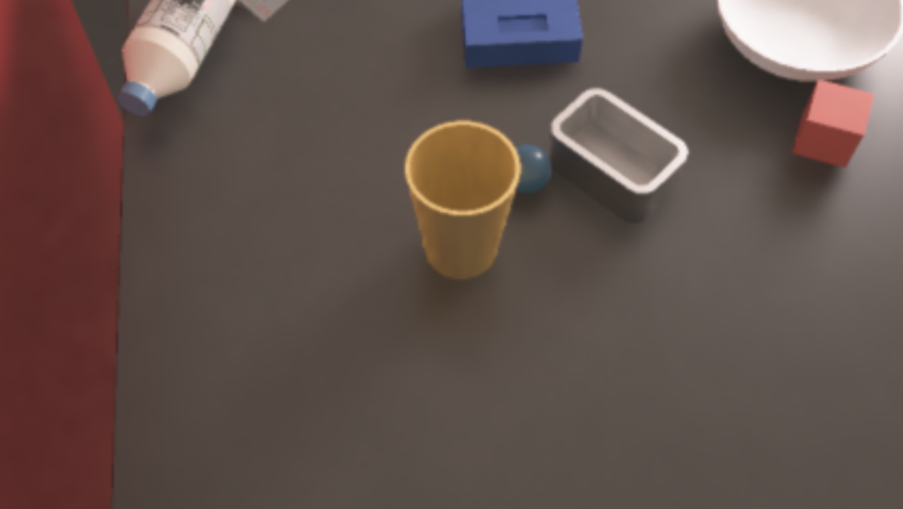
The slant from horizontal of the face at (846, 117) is 1°.
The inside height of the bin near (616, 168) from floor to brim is 39 millimetres.
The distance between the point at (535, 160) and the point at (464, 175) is 68 millimetres.
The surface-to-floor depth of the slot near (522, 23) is 5 millimetres.
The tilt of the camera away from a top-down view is 31°.
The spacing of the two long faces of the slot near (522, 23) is 20 millimetres.
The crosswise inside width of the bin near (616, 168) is 53 millimetres.
